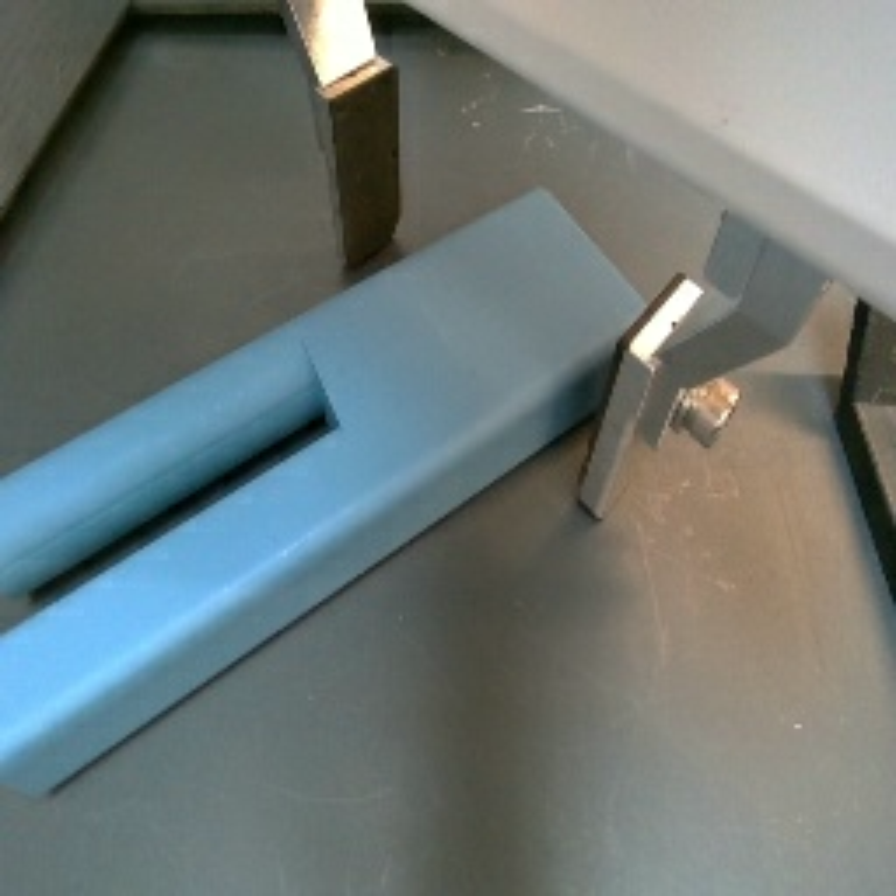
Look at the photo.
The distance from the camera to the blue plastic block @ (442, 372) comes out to 12 cm.
